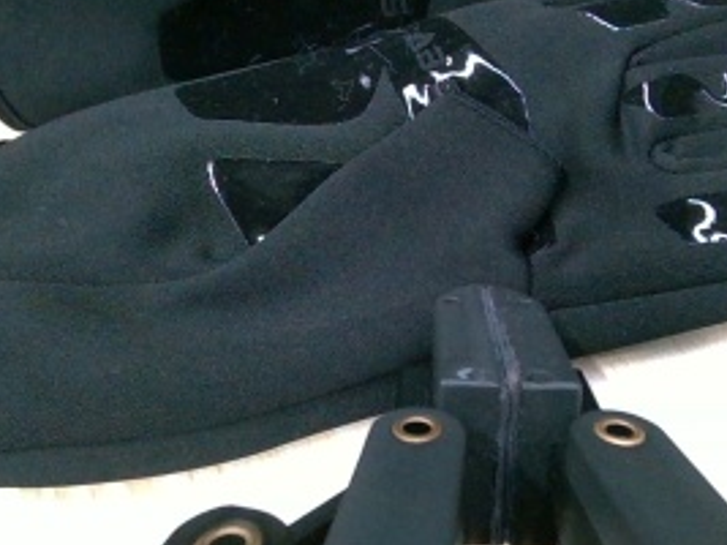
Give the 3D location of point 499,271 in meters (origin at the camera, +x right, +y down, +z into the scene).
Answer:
(0.028, 0.000, 0.117)

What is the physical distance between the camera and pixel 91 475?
0.347 ft

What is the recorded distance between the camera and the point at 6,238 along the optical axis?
0.404ft

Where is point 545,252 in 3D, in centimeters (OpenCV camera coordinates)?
(3.8, -0.4, 11.9)

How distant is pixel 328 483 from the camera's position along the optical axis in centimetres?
10.1

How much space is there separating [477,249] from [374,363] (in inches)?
1.26

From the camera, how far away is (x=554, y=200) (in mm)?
126

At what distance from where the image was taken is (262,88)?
0.144 meters

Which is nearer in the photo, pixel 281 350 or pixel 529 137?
pixel 281 350

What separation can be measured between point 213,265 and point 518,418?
7.1 cm

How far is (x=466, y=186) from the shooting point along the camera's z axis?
4.87 inches

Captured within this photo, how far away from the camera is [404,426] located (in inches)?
2.68

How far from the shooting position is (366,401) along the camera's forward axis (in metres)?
0.111

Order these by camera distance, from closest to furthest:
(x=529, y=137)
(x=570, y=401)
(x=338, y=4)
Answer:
1. (x=570, y=401)
2. (x=529, y=137)
3. (x=338, y=4)

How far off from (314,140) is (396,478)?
0.286 ft

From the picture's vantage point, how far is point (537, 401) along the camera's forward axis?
2.77 inches

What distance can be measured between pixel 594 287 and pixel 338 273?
0.051m

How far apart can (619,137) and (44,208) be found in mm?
124

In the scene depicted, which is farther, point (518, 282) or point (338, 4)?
point (338, 4)

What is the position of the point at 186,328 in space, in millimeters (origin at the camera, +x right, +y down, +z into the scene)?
(-31, 10, 110)

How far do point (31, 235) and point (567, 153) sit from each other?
0.112 metres

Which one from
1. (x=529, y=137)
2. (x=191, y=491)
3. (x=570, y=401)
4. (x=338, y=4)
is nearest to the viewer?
(x=570, y=401)

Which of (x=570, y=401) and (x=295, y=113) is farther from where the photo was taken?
(x=295, y=113)
